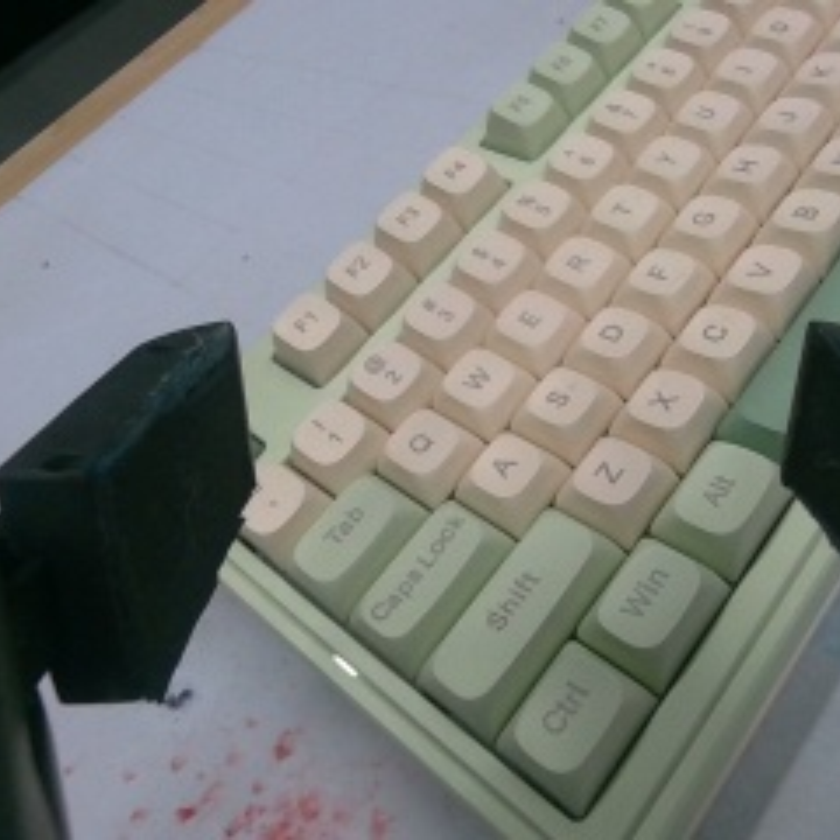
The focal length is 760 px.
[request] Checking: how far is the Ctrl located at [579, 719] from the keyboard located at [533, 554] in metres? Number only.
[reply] 0.030
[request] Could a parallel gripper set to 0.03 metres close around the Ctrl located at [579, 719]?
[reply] Yes.
